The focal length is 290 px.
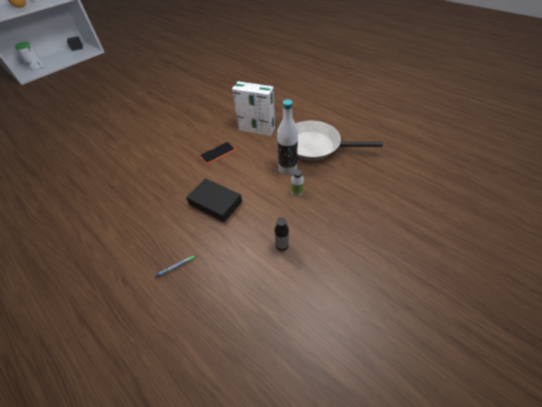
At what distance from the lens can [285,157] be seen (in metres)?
1.088

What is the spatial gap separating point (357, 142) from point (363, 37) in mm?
1177

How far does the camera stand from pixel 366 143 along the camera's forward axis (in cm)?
116.6

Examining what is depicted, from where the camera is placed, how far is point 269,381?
0.717 m

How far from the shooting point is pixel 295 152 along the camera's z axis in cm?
108.6

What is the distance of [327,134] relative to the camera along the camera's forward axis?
1293 mm

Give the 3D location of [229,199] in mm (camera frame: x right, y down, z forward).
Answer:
(-147, -14, 1037)

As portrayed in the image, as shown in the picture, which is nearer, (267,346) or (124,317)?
(267,346)

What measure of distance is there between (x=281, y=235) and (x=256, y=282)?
164mm

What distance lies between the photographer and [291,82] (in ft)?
5.292

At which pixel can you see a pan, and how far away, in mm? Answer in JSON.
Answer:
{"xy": [323, 141], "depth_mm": 1278}

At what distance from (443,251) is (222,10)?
246.7cm

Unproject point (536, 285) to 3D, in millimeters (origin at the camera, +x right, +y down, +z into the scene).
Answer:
(765, 236, 836)

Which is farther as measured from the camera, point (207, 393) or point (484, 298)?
point (484, 298)

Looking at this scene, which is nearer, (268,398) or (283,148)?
(268,398)

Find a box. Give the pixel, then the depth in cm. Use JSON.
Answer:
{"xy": [214, 199], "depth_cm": 104.0}

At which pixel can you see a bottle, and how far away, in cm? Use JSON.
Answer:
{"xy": [287, 142], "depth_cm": 103.1}

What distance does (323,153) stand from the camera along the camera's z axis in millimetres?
1225

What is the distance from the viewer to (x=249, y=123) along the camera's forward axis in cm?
131.0

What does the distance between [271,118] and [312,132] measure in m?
0.202
